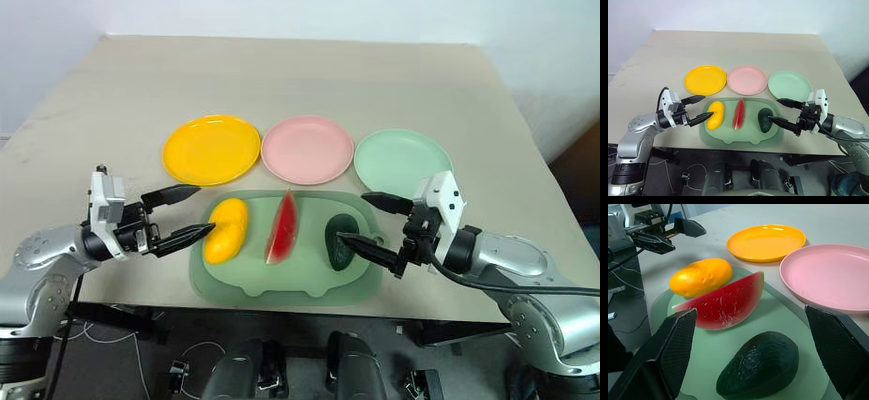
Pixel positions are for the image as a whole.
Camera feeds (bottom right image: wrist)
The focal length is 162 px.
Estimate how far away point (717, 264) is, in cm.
27.3
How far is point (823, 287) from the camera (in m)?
0.256
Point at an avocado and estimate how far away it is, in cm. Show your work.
Location: (761, 368)
Opposite edges: (736, 352), (783, 389)
Apparent span = √((783 − 736)² + (389 − 352)²) = 60 px
True span ≈ 5.2 cm
Depth = focal length × true span ÷ apparent span = 162 × 5.2 ÷ 60 = 14.0 cm
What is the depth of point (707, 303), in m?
0.201
